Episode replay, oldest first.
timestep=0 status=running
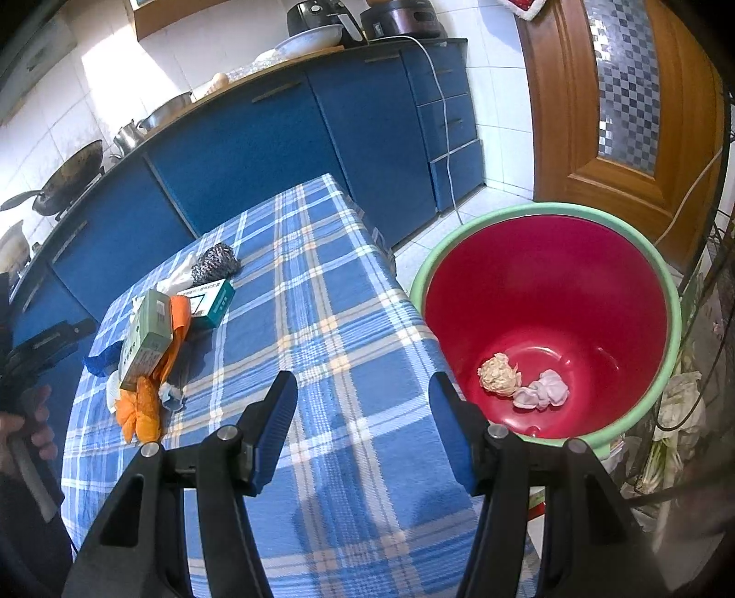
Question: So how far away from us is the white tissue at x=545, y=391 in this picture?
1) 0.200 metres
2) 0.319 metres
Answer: 2

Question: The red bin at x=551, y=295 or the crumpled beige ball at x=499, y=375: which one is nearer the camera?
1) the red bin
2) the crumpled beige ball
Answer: 1

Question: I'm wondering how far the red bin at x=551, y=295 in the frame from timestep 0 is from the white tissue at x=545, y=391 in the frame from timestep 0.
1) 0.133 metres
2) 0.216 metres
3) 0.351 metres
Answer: 1

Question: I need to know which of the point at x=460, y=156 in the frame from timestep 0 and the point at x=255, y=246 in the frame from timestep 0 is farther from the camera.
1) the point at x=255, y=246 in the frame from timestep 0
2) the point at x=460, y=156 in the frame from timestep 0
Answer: 2

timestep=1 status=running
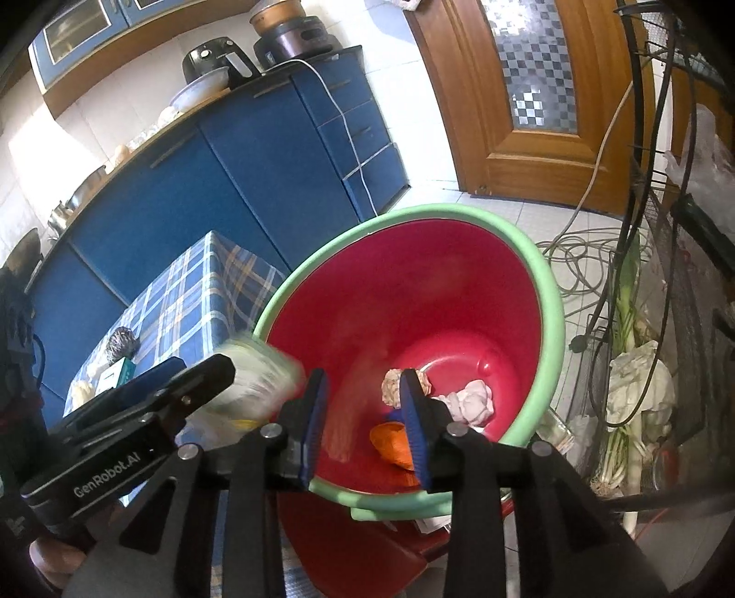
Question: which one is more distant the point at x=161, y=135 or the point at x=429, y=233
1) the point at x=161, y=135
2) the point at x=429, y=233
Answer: 1

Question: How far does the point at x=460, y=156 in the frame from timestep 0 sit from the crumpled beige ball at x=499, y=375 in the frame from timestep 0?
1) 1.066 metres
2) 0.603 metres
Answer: 1

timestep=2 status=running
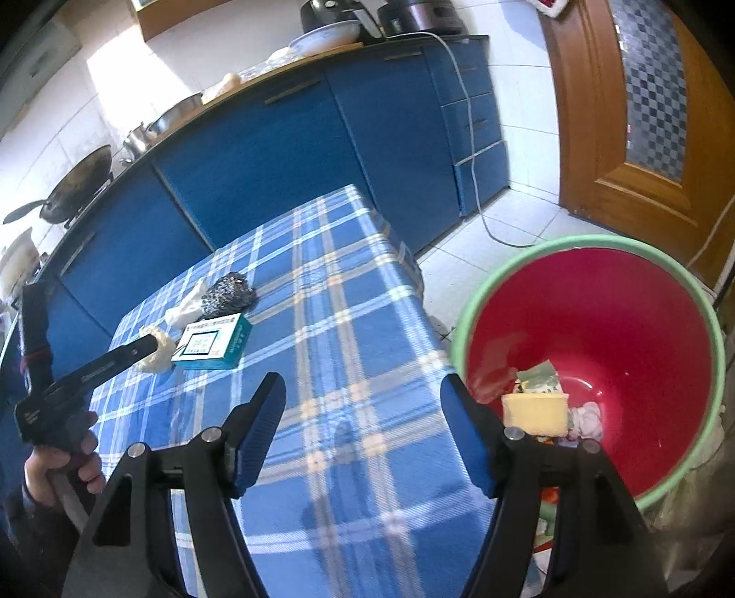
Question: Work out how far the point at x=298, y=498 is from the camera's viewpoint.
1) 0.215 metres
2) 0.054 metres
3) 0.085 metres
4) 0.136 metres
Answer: 4

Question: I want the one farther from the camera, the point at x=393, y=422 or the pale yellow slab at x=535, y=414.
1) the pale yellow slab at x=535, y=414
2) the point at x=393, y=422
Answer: 1

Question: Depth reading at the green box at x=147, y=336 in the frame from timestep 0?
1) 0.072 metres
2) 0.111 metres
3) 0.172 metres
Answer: 3

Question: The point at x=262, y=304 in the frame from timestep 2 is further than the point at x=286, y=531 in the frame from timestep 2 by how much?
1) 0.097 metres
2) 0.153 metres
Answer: 2

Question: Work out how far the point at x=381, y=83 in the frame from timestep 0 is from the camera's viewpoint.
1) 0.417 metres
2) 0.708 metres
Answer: 2

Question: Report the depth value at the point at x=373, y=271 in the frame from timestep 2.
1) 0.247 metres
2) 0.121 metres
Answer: 1

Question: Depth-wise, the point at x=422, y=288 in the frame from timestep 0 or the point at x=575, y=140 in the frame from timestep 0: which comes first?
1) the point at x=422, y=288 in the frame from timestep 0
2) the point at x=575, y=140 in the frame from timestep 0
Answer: 1

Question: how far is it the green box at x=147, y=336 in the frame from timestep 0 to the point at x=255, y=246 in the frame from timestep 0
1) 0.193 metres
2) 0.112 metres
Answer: 1

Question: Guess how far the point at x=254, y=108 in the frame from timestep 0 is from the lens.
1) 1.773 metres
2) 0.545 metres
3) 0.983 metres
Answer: 2

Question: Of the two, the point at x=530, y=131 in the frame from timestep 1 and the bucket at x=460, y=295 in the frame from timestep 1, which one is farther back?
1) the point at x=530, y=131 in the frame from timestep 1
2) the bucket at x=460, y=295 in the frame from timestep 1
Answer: 1

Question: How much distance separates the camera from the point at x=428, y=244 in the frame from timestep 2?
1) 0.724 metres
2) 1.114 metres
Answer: 2

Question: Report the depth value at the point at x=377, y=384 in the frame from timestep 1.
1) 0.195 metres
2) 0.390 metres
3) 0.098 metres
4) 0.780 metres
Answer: 2

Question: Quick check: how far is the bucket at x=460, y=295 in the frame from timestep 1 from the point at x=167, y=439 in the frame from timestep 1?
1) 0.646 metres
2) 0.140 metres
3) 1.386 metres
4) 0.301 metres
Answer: 4

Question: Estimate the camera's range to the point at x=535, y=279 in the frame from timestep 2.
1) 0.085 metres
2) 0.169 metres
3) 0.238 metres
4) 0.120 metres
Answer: 3

